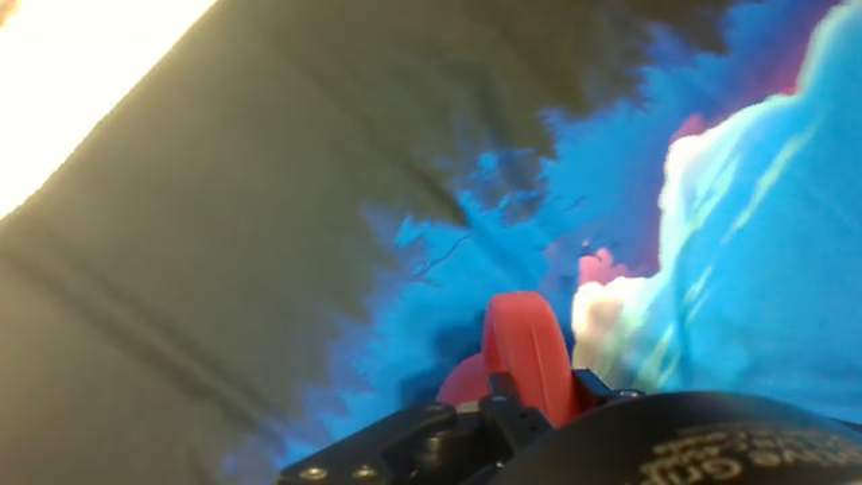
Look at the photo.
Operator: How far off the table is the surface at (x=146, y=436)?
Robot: 0 mm
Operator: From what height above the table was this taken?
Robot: 472 mm
